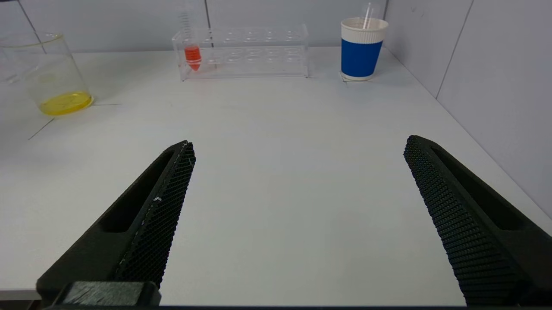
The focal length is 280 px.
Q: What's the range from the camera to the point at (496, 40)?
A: about 0.322 m
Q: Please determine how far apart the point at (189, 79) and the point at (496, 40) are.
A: about 0.464 m
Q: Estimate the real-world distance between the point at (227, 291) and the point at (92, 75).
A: about 0.540 m
